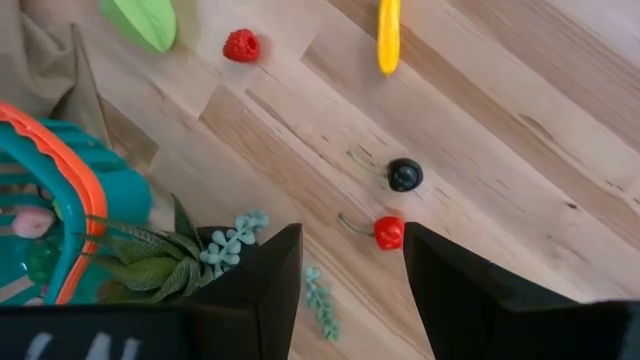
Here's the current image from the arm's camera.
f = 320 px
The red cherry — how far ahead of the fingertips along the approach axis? About 11.2 cm.
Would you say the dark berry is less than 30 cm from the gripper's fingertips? Yes.
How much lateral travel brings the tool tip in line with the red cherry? 3.5 cm to the right.
